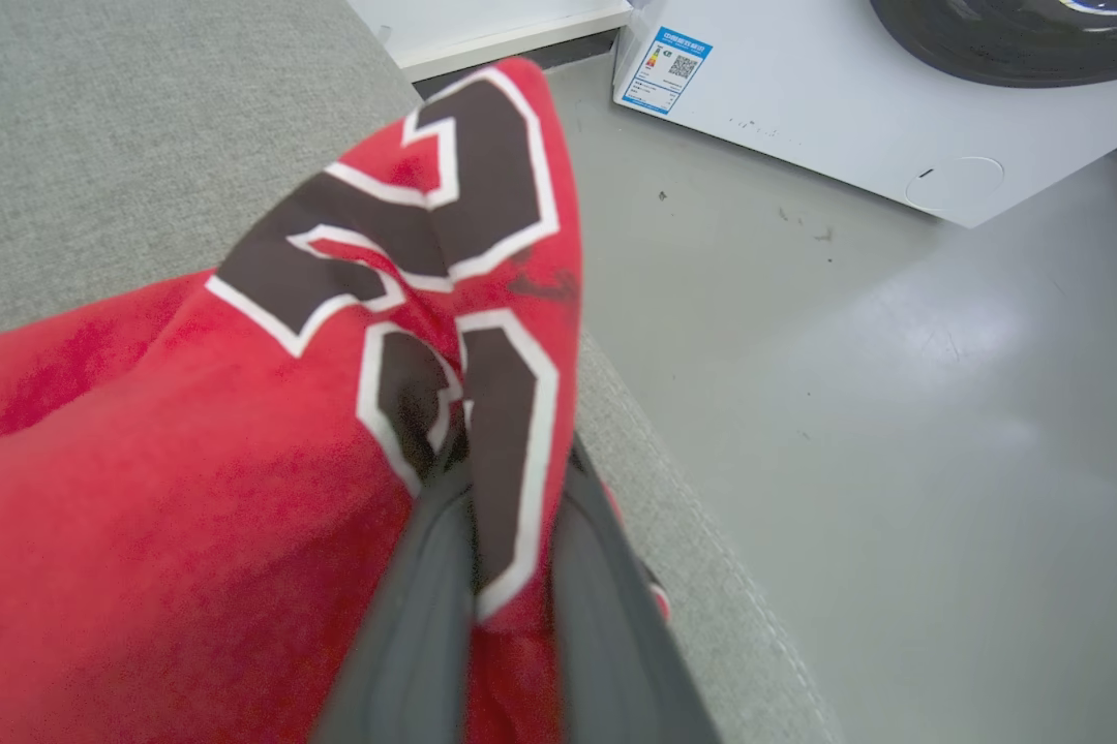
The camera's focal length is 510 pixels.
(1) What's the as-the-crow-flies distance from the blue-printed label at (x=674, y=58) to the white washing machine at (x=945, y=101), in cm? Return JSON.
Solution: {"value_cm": 36.3}
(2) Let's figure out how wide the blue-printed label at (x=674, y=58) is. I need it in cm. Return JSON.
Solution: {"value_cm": 7.6}
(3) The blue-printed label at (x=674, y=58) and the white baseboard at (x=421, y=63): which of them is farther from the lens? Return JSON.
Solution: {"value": "blue-printed label"}
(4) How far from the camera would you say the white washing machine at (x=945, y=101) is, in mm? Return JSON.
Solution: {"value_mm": 640}
